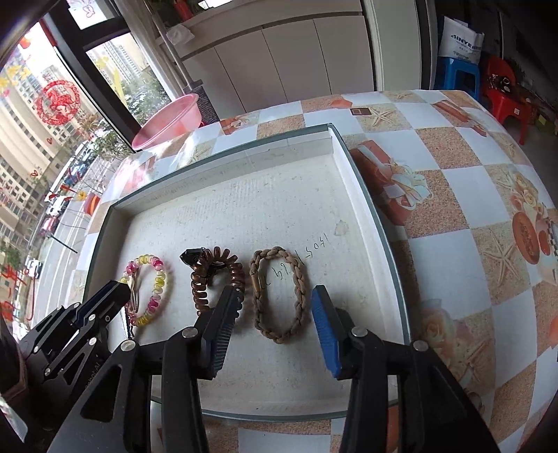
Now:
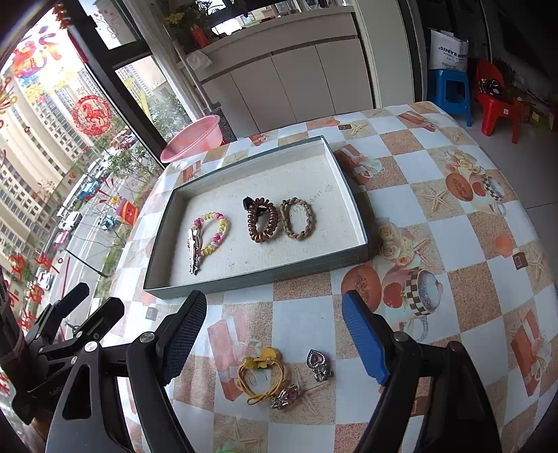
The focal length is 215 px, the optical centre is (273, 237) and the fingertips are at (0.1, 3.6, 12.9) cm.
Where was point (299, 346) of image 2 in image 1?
out of view
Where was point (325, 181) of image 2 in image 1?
[335, 210]
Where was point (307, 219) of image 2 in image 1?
[297, 302]
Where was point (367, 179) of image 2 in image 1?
[407, 214]
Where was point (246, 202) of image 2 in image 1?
[188, 257]
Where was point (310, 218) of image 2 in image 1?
[302, 300]
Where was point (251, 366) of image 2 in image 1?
out of view
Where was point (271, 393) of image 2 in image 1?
out of view
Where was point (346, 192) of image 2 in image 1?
[376, 241]
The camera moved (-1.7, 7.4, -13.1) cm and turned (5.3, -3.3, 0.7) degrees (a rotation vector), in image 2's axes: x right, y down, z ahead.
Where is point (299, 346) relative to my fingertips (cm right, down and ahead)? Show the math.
In image 1: out of view, so can't triangulate
Depth: about 18.8 cm
Right of the camera: about 2.5 cm
Down from the camera: about 10.6 cm
From the fingertips = (right, down, depth) - fingertips = (2.5, 10.6, 18.8) - (0.1, 3.6, 12.9) = (2.4, 7.0, 5.9) cm
Between the fingers? no
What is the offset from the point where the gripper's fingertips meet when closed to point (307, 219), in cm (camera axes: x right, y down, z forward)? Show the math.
In image 1: (297, 302)
Lens distortion: small
Corrected for the turn = (297, 302) rotated by (-5.3, 3.3, -0.7) degrees = (312, 325)
Disparity in y = 325 - 219 = 106 px
Pixels from centre = 325 - 237 = 88 px
Depth = (focal length * move down - pixels from centre * move ahead) / disparity = (215 * 7.4 - 88 * (-13.1)) / 106 = (1591 - (-1152.8)) / 106 = 2743.8 / 106 = 25.9 cm
Right of the camera = (x - centre x) * depth / focal length = (307 - 273) * 25.9 / 215 = 4.1 cm
Down from the camera = (y - centre y) * depth / focal length = (219 - 237) * 25.9 / 215 = -2.2 cm
From the fingertips = (right, down, depth) - fingertips = (4.1, -2.2, 25.9) - (0.1, 3.6, 12.9) = (4.0, -5.8, 13.0) cm
Between the fingers? no
